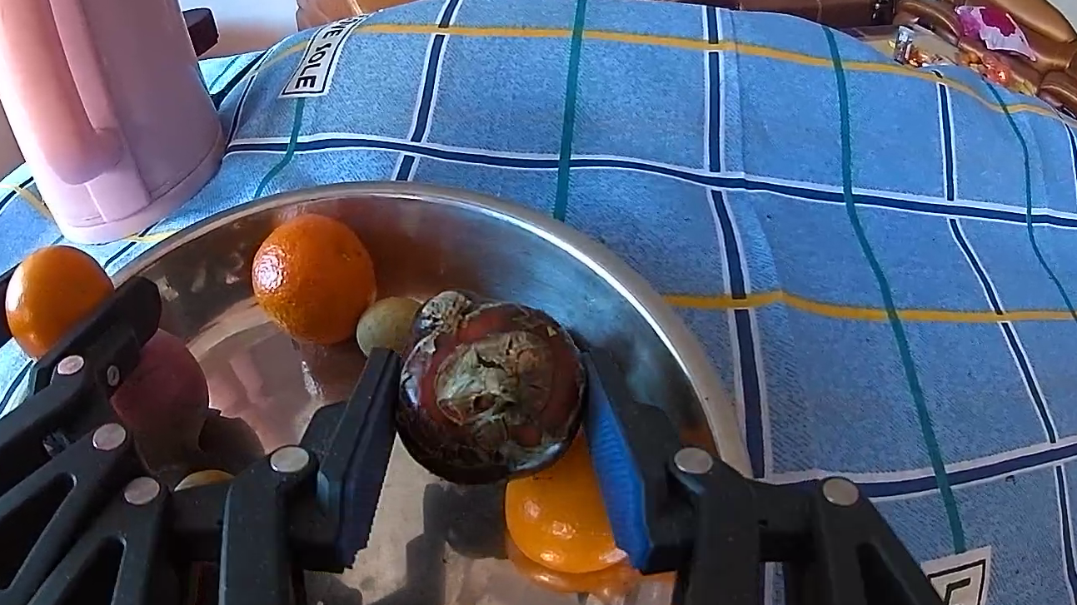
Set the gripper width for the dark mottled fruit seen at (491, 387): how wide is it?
3.8 cm
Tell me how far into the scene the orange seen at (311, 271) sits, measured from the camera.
15.9 cm
